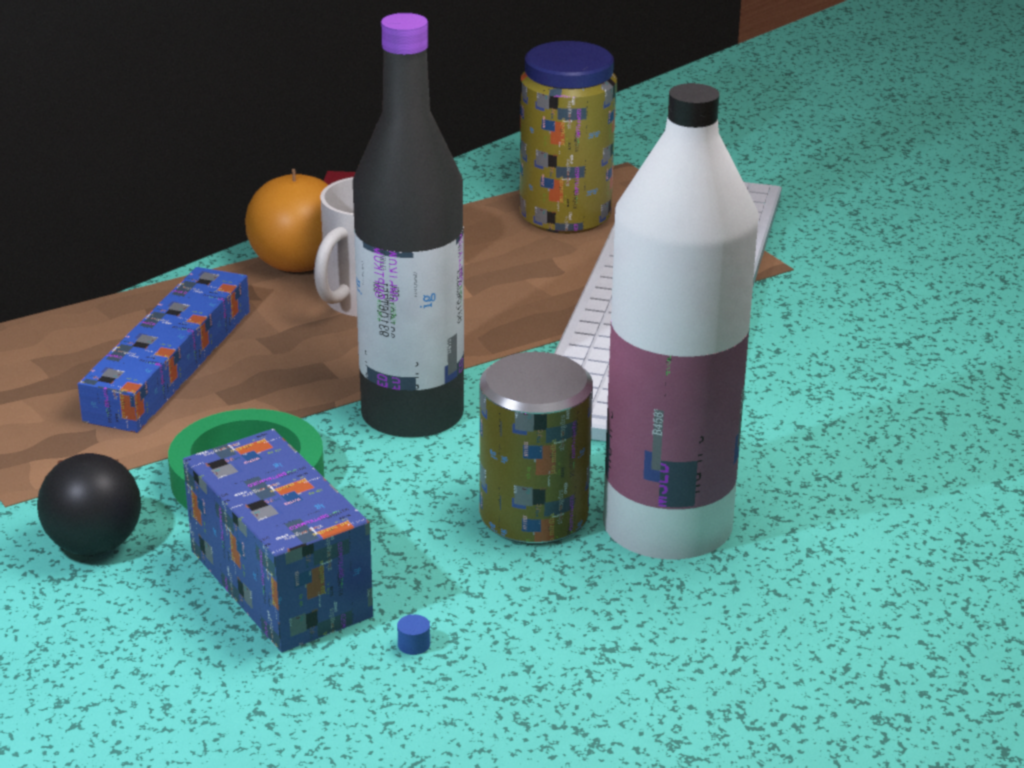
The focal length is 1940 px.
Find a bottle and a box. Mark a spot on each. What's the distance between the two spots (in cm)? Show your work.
Bottle: pixel (679, 339), depth ≈ 119.3 cm
Box: pixel (163, 350), depth ≈ 143.6 cm
Offset across the image ≈ 36.0 cm
Depth offset = 143.6 − 119.3 = 24.3 cm
Total distance = √(offset across the image² + depth offset²) = √(36.0² + 24.3²) = 43.4 cm
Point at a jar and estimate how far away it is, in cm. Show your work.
Location: (567, 136)
Opposite edges: (565, 233), (569, 41)
Span in pixels = √((569 − 565)² + (233 − 41)²) = 192 px
Real span ≈ 16.3 cm
Depth = focal length × real span / span in pixels = 1940 × 16.3 / 192 = 164.7 cm
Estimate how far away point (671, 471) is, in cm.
124.3
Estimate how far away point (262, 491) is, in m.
1.211
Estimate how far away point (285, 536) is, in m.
1.170
